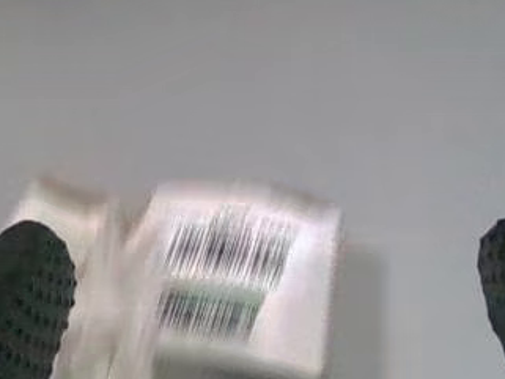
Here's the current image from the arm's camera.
Please tell me the depth of the barcode seen at (194, 313) as seen from the camera. [cm] Leave out the unit.
Answer:
15.7
How long is the barcode seen at (194, 313) in actual size, in cm? Leave out the unit.
Answer:
2.4
